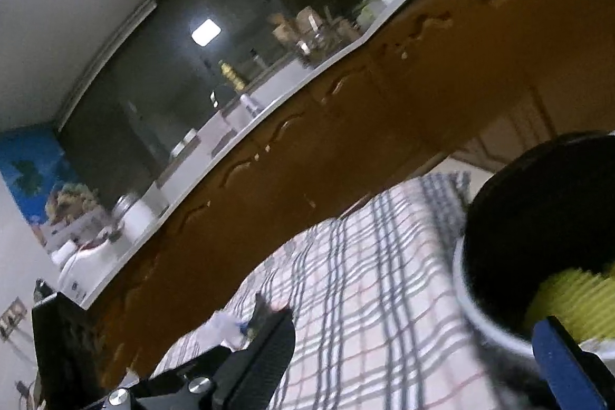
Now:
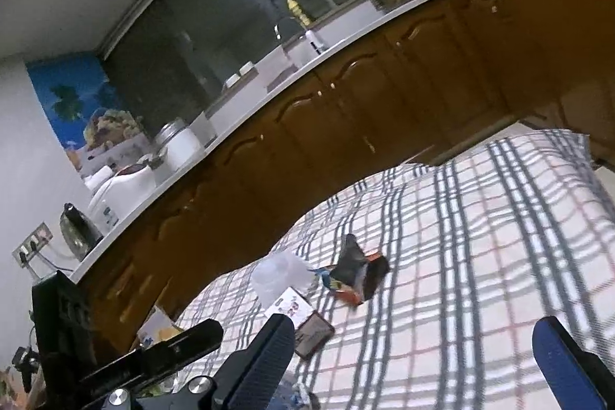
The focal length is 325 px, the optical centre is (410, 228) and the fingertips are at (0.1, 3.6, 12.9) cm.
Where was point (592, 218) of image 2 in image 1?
[425, 256]
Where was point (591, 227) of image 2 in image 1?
[423, 264]
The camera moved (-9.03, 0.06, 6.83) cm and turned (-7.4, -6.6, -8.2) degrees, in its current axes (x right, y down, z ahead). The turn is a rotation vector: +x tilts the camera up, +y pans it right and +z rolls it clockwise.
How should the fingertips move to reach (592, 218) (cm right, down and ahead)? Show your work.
In image 1: (425, 256)
Lens distortion: too large to triangulate
Estimated depth ≈ 21.4 cm
Right of the camera ≈ 13.5 cm
Down from the camera ≈ -0.7 cm
From the fingertips = (right, down, depth) - fingertips = (13.5, -0.7, 21.4) - (0.1, 3.6, 12.9) = (13.4, -4.3, 8.5) cm
Would the fingertips close on that exact spot? no
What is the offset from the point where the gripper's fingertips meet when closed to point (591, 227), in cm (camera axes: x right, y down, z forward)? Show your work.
In image 1: (423, 264)
Lens distortion: too large to triangulate
Estimated depth ≈ 21.0 cm
Right of the camera ≈ 13.2 cm
Down from the camera ≈ -0.1 cm
From the fingertips = (right, down, depth) - fingertips = (13.2, -0.1, 21.0) - (0.1, 3.6, 12.9) = (13.1, -3.7, 8.1) cm
Would the fingertips close on that exact spot? no
